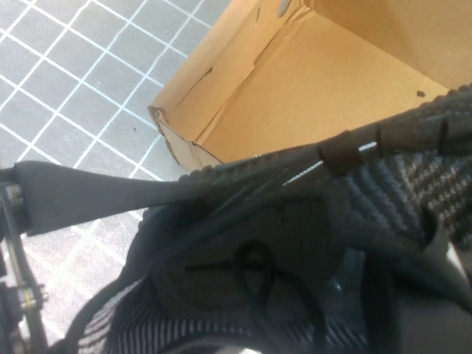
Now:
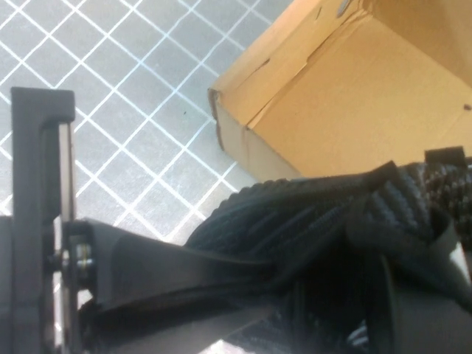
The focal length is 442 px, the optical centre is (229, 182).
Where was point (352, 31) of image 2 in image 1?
[297, 28]
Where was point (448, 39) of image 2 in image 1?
[392, 27]
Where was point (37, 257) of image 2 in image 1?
moved
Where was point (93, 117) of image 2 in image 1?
[37, 144]
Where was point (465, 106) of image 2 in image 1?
[418, 93]
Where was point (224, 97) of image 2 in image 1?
[166, 114]
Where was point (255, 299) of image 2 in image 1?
moved
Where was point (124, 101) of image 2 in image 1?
[68, 124]
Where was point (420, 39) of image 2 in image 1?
[365, 30]
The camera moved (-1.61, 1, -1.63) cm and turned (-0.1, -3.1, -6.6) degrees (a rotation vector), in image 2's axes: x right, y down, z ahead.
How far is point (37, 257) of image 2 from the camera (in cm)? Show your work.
Match in image 1: it moved, so can't triangulate
Estimated depth ≈ 12.2 cm
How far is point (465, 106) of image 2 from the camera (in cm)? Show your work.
Match in image 1: (418, 93)
Lens distortion: small
Without the rotation = (418, 93) rotated by (0.1, 3.1, 6.6) degrees = (456, 114)
Parallax in x = 456 - 465 = -9 px, too small to triangulate
Estimated depth ≈ 40.5 cm
